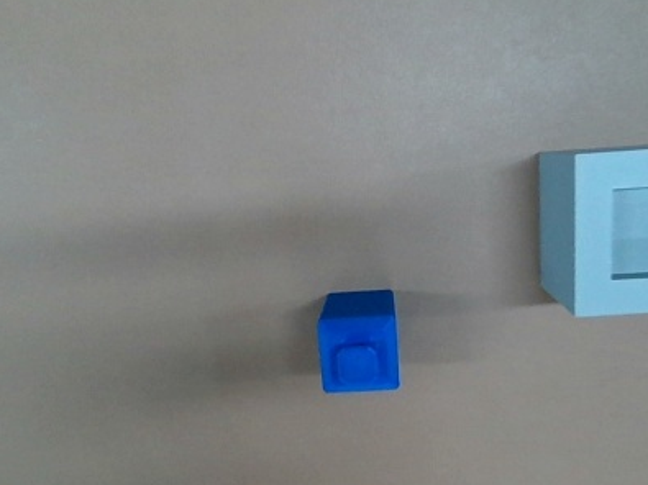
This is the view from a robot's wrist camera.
The distance between the lens and the spot at (18,231) is 443 millimetres.
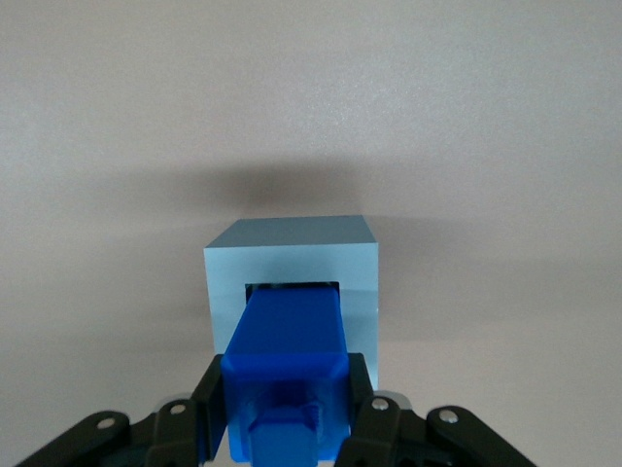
The distance between the lens and the spot at (233,240) is 210 millimetres.
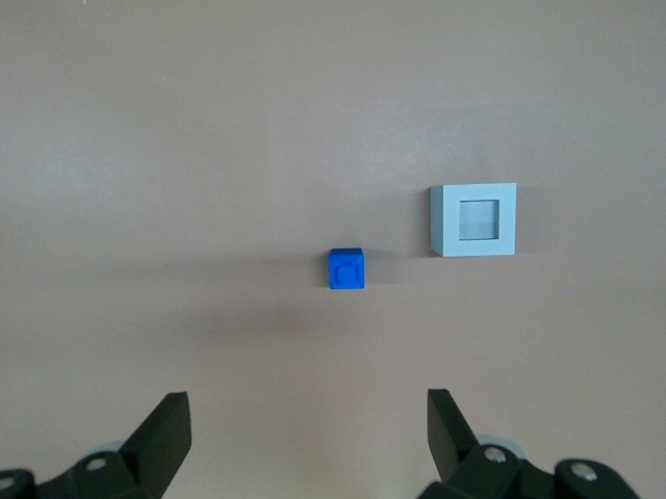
The distance between the lens and the spot at (378,133) is 566 millimetres.
